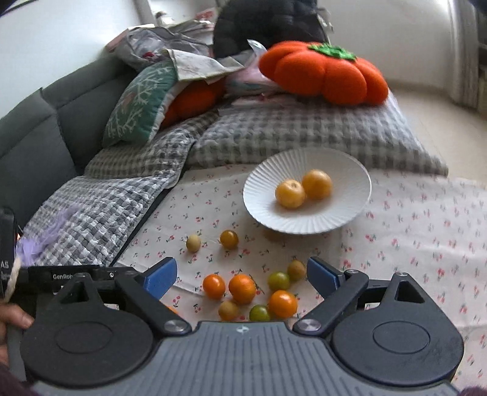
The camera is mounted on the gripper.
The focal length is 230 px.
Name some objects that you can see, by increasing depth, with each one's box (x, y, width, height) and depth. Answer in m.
1. yellow orange fruit: [268, 290, 30, 29]; 0.241 m
2. yellow orange fruit: [218, 301, 21, 20]; 0.258 m
3. yellow orange fruit: [228, 274, 29, 30]; 0.266 m
4. yellow orange fruit: [202, 274, 24, 25]; 0.285 m
5. white plate: [243, 148, 128, 87]; 0.342 m
6. yellow orange fruit: [220, 230, 19, 20]; 0.344 m
7. yellow orange fruit: [302, 169, 31, 31]; 0.346 m
8. yellow orange fruit: [275, 179, 31, 30]; 0.347 m
9. small brown round fruit: [186, 234, 15, 19]; 0.361 m
10. gray checkered cushion: [188, 93, 260, 82]; 0.376 m
11. orange pumpkin cushion: [259, 41, 129, 64]; 0.414 m
12. gray checkered cushion: [24, 113, 192, 153]; 0.479 m
13. green patterned pillow: [103, 60, 85, 87]; 0.551 m
14. orange pumpkin cushion: [160, 78, 65, 51]; 0.642 m
15. gray plastic bag: [114, 27, 96, 45]; 0.798 m
16. black padded chair: [213, 0, 115, 58]; 0.885 m

